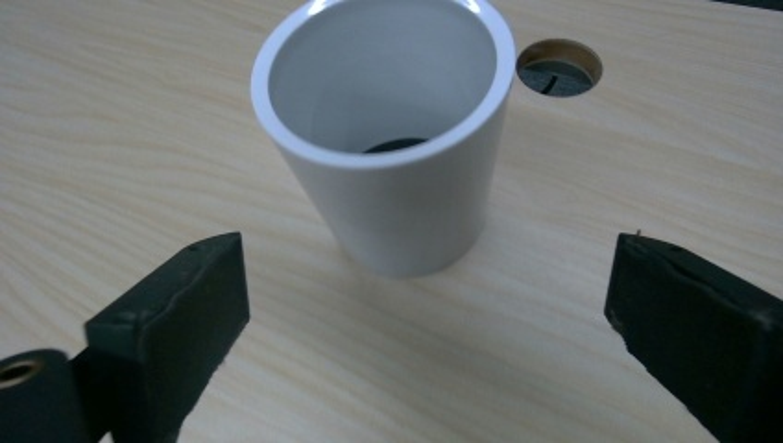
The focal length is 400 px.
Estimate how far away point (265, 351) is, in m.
0.186
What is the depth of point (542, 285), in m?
0.184
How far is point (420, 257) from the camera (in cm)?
17.2
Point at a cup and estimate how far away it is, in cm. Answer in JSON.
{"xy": [385, 72], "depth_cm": 17.6}
